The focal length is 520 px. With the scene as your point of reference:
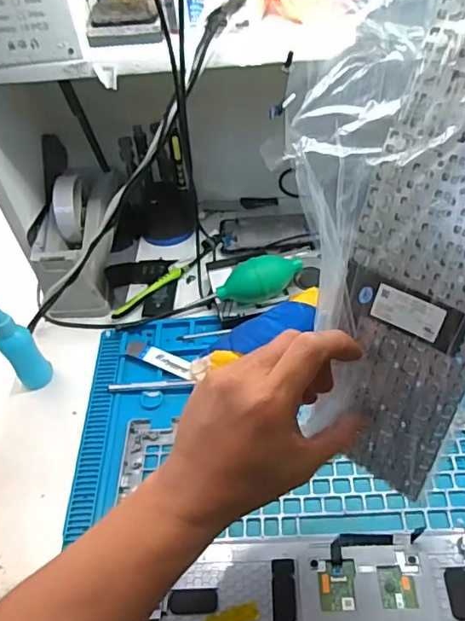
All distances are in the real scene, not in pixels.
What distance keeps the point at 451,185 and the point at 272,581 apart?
33.0cm

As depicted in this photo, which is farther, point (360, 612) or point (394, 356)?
point (360, 612)

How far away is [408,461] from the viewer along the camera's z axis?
355 millimetres

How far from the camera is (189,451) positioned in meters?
0.315

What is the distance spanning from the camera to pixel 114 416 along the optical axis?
0.550 meters

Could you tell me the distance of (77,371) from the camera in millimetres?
608

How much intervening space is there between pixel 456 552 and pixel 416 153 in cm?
32.1

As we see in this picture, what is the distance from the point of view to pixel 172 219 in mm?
779

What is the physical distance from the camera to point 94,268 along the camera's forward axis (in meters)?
0.637

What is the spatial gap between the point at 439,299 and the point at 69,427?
0.407 m

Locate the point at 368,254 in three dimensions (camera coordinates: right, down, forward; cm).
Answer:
(8.6, -3.4, 33.0)

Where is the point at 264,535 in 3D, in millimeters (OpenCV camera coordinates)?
(28, 202, 442)

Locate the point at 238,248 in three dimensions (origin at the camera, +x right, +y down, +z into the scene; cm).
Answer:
(0.9, -8.1, 72.6)

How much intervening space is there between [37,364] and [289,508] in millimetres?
323

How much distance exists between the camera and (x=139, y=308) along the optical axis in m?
0.660

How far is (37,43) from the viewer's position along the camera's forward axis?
1.652ft

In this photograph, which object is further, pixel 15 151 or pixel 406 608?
pixel 15 151

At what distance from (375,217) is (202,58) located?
0.866ft

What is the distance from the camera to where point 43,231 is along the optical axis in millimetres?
676

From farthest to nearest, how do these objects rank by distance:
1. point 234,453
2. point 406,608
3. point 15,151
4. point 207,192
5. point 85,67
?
point 207,192, point 15,151, point 85,67, point 406,608, point 234,453

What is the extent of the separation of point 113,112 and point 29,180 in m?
0.135

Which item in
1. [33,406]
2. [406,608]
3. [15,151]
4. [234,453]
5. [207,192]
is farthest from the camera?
[207,192]

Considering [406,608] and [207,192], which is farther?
[207,192]
